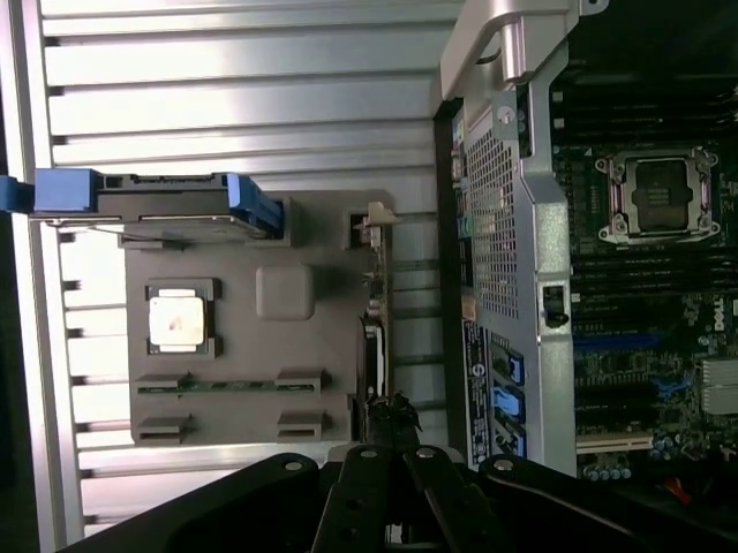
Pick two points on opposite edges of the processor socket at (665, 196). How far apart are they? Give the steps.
Real size ≈ 8.4 cm
Opposite edges: (609, 199), (710, 194)
Size in pixels = √((710 − 609)² + (199 − 194)²) = 101 px
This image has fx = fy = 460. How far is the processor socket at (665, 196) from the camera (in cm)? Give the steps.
Distance = focal length × real size / size in pixels = 460 × 8.4 / 101 = 38.3 cm
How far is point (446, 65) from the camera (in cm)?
30.5
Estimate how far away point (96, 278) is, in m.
0.375
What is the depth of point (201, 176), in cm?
22.3
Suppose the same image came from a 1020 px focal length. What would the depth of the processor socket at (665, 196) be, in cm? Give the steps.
Distance = focal length × real size / size in pixels = 1020 × 8.4 / 101 = 84.8 cm
